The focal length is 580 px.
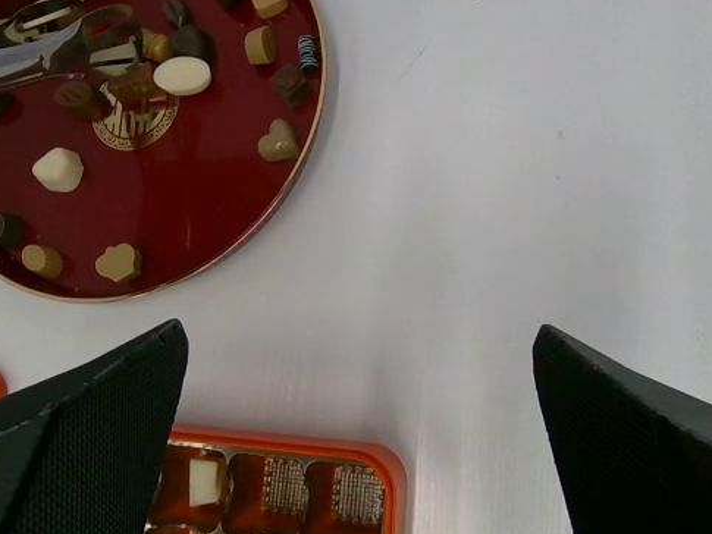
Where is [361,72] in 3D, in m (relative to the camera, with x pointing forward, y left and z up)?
(0.400, -0.004, 0.136)

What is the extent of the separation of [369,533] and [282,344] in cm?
12.3

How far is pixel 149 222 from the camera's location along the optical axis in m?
0.402

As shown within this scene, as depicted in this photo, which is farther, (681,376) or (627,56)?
(627,56)

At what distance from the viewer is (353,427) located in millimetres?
348

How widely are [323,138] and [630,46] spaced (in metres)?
0.210

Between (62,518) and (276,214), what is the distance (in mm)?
307

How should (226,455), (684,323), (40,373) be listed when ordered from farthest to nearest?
(40,373), (684,323), (226,455)

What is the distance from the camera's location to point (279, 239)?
1.260 ft

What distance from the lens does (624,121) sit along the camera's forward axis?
35.7cm

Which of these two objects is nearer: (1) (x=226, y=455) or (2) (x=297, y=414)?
(1) (x=226, y=455)

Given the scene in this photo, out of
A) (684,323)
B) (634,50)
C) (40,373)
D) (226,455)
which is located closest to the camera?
(226,455)

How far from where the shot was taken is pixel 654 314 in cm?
32.9

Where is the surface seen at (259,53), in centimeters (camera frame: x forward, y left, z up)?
(39.9, 6.7, 14.8)

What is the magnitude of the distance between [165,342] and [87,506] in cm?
4.3

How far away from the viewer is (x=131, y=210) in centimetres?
40.7

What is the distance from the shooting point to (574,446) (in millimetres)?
119

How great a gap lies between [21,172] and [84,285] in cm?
11.0

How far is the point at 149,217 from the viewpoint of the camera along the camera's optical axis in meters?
0.403

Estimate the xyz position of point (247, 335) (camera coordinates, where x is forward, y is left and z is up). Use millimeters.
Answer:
(373, 70, -44)

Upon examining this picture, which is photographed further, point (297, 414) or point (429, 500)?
point (297, 414)

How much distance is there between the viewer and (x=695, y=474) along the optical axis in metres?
0.076

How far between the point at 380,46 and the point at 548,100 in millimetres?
122
